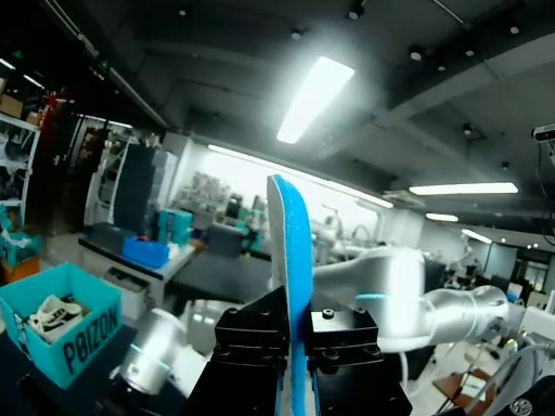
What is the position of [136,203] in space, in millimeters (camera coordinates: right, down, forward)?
(-1238, -41, 1728)

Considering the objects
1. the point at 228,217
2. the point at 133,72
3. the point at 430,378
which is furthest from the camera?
the point at 228,217

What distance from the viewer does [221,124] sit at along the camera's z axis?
5144 mm

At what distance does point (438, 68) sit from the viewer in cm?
143.1

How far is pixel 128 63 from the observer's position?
8.814 feet

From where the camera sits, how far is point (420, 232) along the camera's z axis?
5.27 meters

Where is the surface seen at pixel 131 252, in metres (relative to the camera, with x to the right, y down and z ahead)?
(-1.072, 0.324, 1.410)

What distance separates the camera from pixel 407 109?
2089 mm

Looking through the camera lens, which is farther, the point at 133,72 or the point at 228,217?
the point at 228,217

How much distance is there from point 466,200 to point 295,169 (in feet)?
14.33

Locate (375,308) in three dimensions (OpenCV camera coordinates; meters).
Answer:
(0.152, 0.159, 0.312)

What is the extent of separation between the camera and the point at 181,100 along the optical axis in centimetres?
462.9

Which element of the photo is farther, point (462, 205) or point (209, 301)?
point (462, 205)

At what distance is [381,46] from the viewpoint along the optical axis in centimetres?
171.6

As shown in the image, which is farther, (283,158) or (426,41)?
(283,158)

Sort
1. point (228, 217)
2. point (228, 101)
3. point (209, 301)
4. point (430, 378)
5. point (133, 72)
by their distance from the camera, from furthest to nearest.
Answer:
point (228, 217) > point (228, 101) > point (133, 72) > point (430, 378) > point (209, 301)

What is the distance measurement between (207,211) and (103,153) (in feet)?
9.40

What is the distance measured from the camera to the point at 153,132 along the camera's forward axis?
4917mm

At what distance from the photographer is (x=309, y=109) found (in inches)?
97.92

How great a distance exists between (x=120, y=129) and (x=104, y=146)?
0.57 metres

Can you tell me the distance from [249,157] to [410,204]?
4.23 metres

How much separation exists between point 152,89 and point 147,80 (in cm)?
23.8

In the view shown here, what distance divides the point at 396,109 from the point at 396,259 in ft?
8.21
